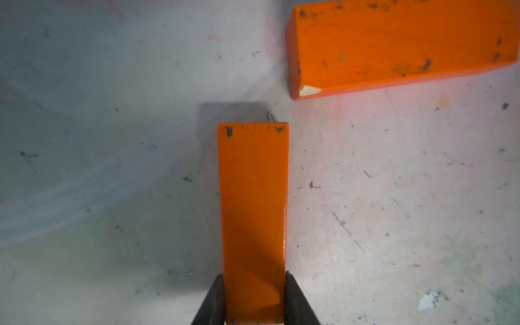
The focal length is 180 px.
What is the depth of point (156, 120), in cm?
8.2
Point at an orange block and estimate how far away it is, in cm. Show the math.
Pixel: (259, 270)
Opposite edges: (221, 224), (286, 223)
Size in pixels = √((286 − 221)² + (224 − 223)²) = 65 px
Actual size ≈ 2.7 cm
Depth = focal length × actual size ÷ size in pixels = 180 × 2.7 ÷ 65 = 7.5 cm
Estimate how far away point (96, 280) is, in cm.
9.5
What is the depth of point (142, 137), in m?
0.083
